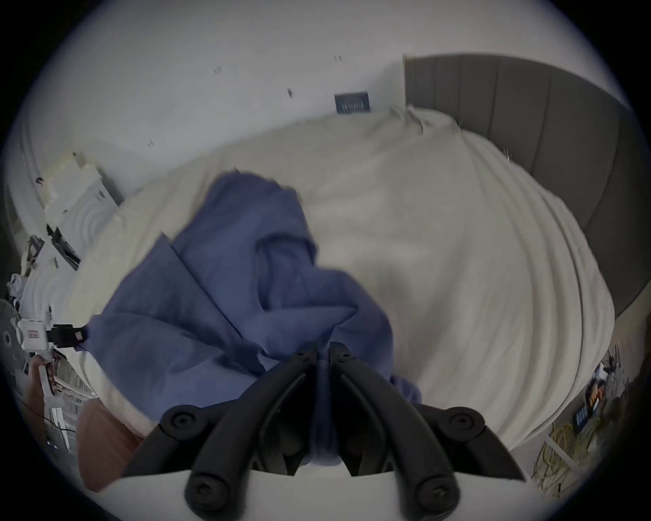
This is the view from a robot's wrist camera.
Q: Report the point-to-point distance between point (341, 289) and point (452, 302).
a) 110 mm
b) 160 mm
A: a
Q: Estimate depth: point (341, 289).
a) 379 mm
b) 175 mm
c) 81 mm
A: b
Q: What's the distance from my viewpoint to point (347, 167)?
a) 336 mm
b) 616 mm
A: a
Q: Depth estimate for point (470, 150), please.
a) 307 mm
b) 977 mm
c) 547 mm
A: a
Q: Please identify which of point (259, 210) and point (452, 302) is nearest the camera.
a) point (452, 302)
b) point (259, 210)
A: a
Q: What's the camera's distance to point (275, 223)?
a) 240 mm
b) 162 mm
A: a
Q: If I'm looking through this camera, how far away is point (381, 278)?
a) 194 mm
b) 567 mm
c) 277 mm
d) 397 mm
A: a
